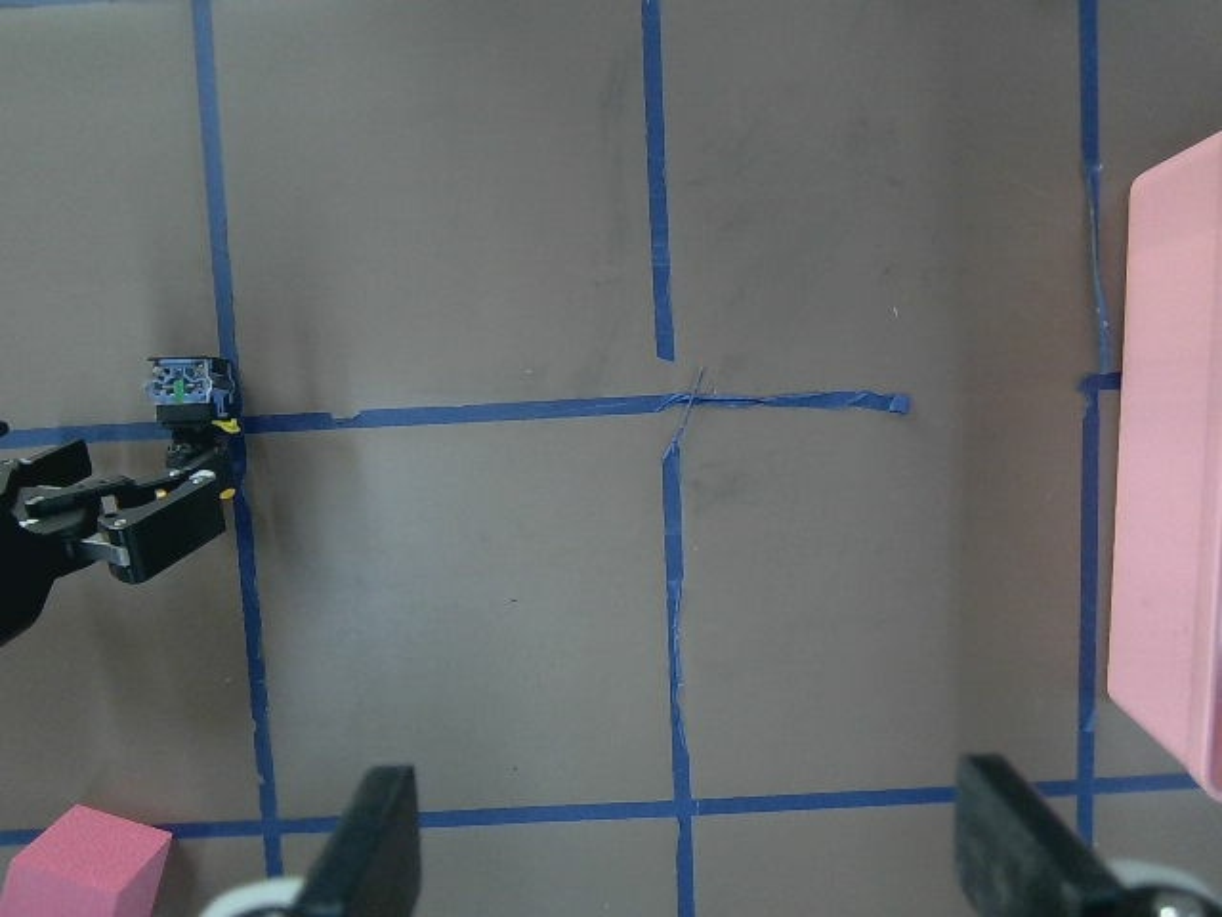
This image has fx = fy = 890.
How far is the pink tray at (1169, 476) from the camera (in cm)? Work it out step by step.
True span ≈ 29.8 cm
Edge pixels: (1164, 163), (1164, 747)
Span in pixels = 747 − 163 = 584 px
Distance = focal length × true span ÷ span in pixels = 890 × 29.8 ÷ 584 = 45.4 cm
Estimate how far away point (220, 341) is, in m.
0.494
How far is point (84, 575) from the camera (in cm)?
50.6
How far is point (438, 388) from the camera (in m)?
0.496
